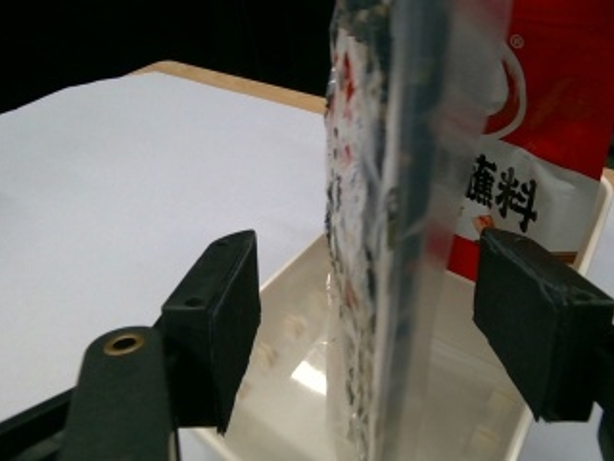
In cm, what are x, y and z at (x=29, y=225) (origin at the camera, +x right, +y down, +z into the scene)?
(-25.0, -0.4, 39.1)

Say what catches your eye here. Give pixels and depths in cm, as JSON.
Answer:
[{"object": "red pack", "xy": [553, 87], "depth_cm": 14.9}]

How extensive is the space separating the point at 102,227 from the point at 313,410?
25.6cm

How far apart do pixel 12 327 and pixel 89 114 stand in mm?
347

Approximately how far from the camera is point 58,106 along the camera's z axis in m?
0.588

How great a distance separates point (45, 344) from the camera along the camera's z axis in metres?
0.290

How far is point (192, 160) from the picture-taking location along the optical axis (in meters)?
0.451

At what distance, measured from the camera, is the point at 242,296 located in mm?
86

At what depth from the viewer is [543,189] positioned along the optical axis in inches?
6.82

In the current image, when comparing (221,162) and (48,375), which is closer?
(48,375)

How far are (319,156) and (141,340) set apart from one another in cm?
38.3

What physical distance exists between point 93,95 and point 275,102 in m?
0.273

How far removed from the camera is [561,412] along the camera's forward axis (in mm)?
70

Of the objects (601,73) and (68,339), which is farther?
(68,339)

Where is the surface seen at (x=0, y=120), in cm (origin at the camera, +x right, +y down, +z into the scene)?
(-40.0, -14.5, 56.9)

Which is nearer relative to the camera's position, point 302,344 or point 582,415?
point 582,415

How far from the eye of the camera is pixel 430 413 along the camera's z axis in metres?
0.222

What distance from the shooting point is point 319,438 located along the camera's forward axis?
22.1cm
